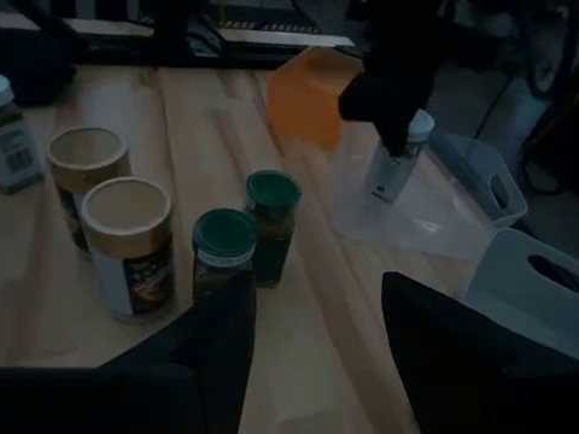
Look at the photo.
The actual distance between the point at (52, 37) and the point at (156, 153) is close to 27.0cm.
The actual distance between the point at (92, 69) and the point at (106, 81) is close to 4.4cm.
The actual distance between the point at (313, 80) and the point at (538, 210) is close to 185.7cm.
The camera is separated from the point at (92, 69) by 60.4cm.
From the look of it, the point at (156, 153) is 48.6cm from the camera.
In camera coordinates, the point at (538, 210) has a depth of 201.8cm.
The camera's distance to the point at (313, 80) comes out to 65.4cm.
